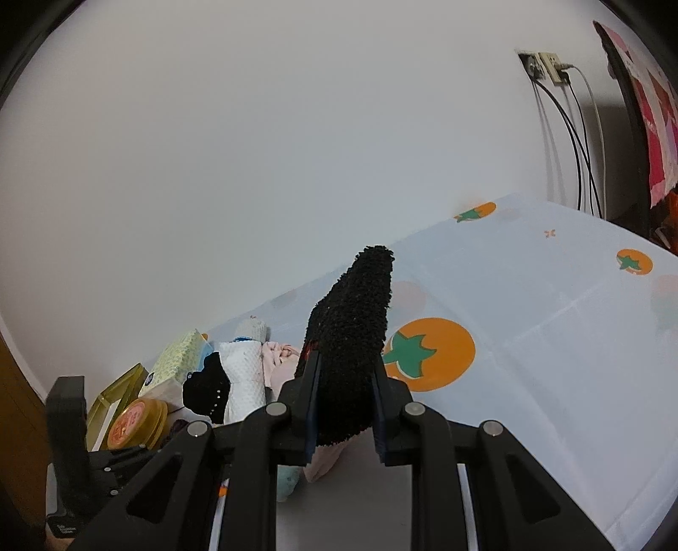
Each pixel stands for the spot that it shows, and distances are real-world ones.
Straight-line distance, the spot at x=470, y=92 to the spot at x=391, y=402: 0.51 m.
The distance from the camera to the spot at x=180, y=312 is 0.49 m.
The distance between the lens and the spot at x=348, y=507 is 0.12 m.
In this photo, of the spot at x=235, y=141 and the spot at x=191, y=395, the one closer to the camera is the spot at x=191, y=395.
